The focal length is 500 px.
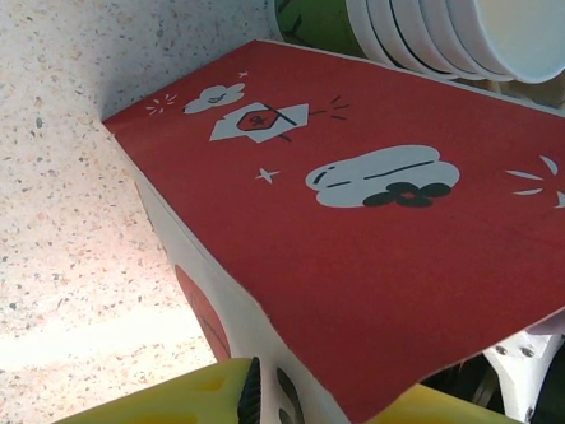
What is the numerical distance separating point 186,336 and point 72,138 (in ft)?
0.51

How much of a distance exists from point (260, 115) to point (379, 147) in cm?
6.5

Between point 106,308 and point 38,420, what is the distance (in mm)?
79

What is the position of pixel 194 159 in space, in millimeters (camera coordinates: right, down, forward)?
(-30, -18, 171)

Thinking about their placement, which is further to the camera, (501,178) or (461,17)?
(461,17)

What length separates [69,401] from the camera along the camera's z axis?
1.024 ft

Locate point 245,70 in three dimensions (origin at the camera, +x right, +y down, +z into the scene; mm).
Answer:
(-19, -71, 249)

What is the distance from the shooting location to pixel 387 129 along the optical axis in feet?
0.46

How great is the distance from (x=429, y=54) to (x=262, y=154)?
11.0 centimetres

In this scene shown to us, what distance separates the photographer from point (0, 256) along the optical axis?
272 millimetres

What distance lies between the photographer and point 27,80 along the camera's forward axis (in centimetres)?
25.9

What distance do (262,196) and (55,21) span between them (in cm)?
19.7

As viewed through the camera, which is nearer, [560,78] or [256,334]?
[256,334]

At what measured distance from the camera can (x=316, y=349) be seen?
0.08 meters

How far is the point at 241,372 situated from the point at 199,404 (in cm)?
1.2

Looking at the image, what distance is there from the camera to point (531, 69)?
0.20 m

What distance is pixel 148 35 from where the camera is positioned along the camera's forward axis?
28.6 centimetres

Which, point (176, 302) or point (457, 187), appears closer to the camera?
point (457, 187)

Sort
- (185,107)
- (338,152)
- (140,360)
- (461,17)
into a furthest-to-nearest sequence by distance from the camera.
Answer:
(140,360), (185,107), (461,17), (338,152)

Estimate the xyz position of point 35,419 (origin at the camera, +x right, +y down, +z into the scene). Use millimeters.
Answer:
(-151, 127, 303)

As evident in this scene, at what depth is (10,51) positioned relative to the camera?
0.25 metres

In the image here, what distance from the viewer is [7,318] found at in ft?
0.92

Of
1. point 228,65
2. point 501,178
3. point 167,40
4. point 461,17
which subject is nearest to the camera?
point 501,178
